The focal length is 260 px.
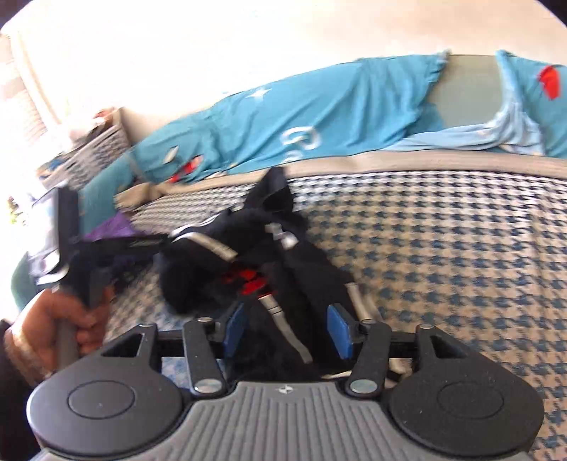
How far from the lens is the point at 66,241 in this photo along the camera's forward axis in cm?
18.1

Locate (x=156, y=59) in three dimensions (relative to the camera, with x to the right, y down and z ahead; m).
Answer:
(-0.368, -0.534, 0.547)

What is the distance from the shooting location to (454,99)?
29.7cm

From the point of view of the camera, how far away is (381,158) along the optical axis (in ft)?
1.275

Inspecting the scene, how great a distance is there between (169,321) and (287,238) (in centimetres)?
21.2

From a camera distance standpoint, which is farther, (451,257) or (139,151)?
(139,151)

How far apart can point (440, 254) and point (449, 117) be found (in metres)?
0.237

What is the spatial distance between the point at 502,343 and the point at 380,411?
20.7 cm

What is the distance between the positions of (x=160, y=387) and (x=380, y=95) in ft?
1.467

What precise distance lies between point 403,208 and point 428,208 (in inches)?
1.33

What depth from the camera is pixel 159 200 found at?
686 millimetres

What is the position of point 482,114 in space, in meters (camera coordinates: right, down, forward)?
(0.303, -0.202, 0.282)

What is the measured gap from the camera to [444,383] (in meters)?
0.051

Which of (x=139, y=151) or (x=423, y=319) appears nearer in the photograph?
(x=423, y=319)

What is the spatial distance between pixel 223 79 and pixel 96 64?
0.618m

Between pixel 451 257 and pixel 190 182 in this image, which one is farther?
pixel 190 182

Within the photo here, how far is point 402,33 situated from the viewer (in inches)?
12.64

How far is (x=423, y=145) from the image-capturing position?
0.347 meters

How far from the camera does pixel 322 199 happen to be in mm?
395

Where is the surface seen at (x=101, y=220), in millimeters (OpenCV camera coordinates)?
(-534, -76, 633)

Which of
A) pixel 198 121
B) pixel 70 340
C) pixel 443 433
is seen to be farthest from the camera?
pixel 198 121

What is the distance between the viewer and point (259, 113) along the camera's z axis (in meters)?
0.480

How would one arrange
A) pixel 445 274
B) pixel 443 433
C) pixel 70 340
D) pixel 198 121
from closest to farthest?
pixel 443 433
pixel 70 340
pixel 445 274
pixel 198 121
